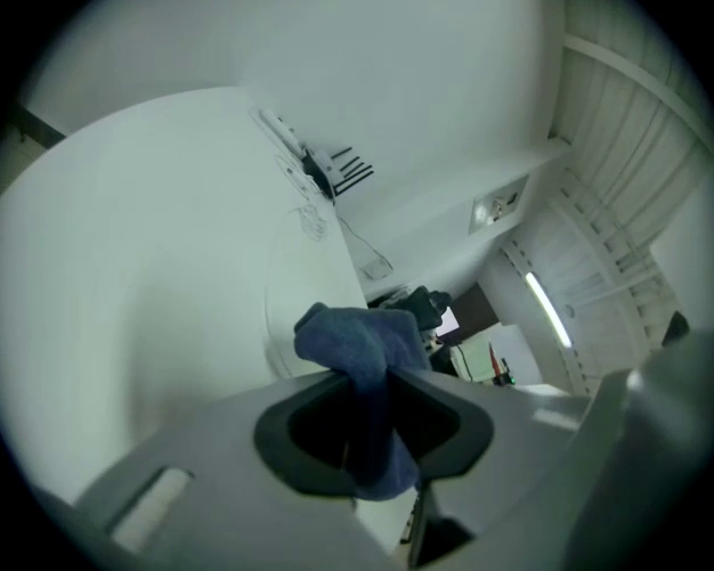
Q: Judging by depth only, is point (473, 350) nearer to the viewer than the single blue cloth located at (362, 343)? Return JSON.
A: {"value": false}
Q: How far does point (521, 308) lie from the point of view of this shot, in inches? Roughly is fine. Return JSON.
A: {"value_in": 99}
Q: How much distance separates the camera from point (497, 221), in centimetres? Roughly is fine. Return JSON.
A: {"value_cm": 129}
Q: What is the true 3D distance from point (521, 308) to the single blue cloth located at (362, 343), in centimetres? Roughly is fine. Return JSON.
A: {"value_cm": 401}
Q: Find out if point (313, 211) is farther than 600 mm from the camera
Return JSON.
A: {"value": false}
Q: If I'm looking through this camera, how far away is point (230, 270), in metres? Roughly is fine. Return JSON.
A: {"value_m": 0.16}
